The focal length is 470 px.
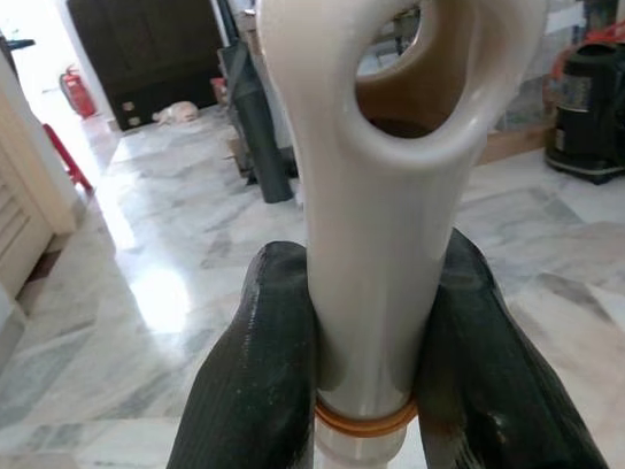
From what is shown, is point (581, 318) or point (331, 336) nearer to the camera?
point (331, 336)

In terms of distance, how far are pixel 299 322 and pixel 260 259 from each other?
2.7 centimetres

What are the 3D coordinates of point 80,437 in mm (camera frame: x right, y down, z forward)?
(-538, 472, 1101)

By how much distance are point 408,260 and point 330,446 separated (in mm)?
61

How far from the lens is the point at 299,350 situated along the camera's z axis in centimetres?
6.4

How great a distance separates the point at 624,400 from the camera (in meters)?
0.88

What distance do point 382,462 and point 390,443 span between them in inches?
0.57

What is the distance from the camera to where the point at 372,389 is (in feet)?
0.27

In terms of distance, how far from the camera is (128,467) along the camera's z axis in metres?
1.00

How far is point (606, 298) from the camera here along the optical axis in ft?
3.58

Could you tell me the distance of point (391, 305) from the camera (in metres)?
0.07

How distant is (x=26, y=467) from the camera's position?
1061 mm

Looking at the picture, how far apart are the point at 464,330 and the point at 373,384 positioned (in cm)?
2.1

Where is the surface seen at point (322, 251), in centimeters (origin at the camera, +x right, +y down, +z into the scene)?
(0.1, 0.2, 6.8)

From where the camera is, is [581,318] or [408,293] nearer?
[408,293]

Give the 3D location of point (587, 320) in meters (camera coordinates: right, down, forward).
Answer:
(0.629, 0.195, 1.048)

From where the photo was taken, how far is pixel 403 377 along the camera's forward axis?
82 millimetres

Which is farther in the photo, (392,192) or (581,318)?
(581,318)

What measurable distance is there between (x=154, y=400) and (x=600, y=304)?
1.09m

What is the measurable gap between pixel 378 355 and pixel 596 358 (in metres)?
1.09

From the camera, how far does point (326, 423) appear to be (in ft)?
0.30
